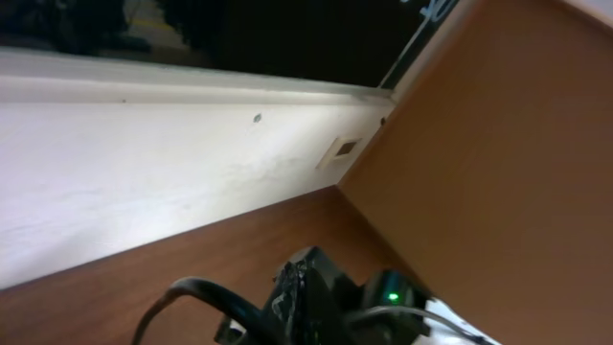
What's the depth to pixel (337, 78)? About 77.1 cm.
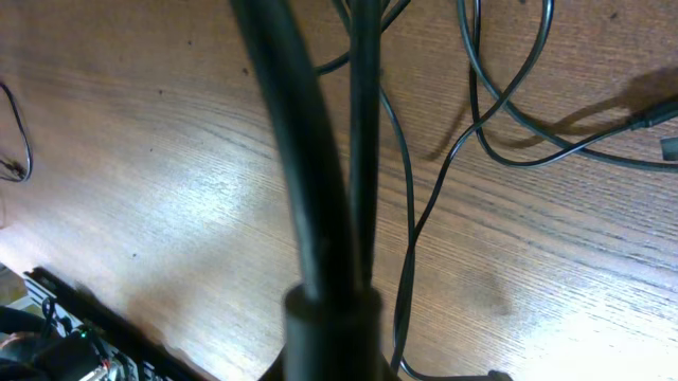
What's the depth to pixel (531, 247)? About 20.1 cm.
